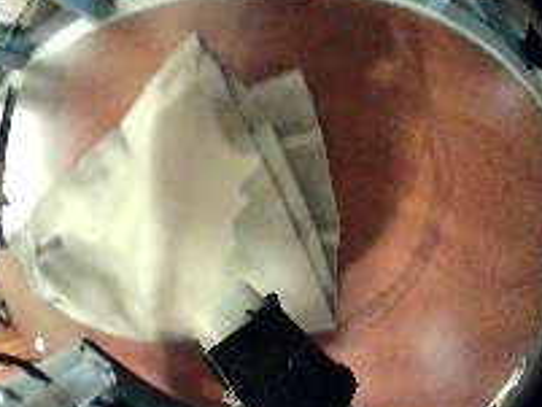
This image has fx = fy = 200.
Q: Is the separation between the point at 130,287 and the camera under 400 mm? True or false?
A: true
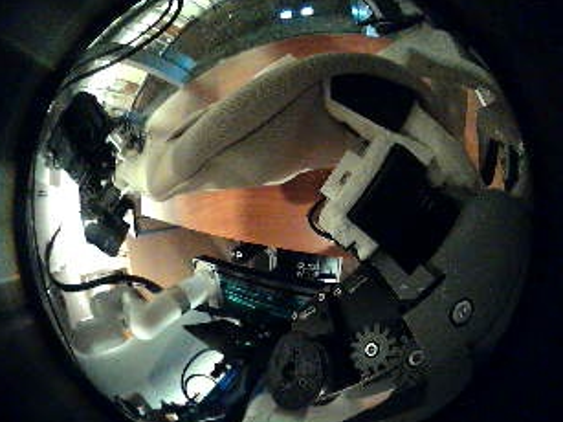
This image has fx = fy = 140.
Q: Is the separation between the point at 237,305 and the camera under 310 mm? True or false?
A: false
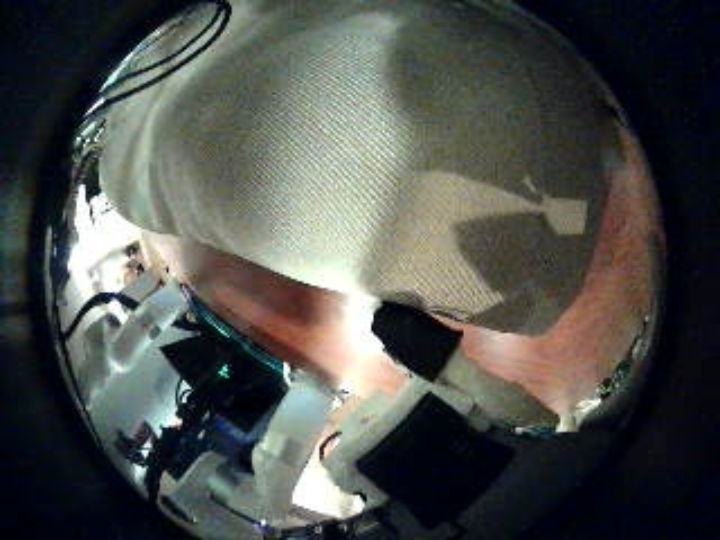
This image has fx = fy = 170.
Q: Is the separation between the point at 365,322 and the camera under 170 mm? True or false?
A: true
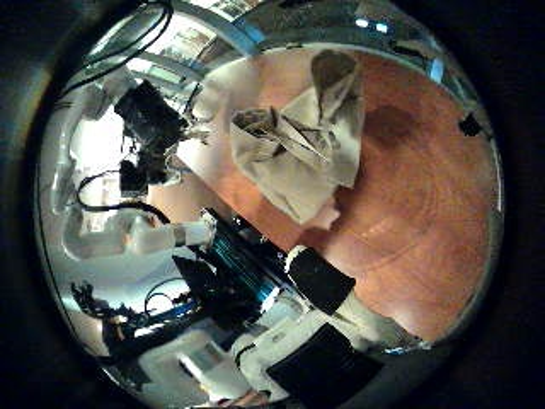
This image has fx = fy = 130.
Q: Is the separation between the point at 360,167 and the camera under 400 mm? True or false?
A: true
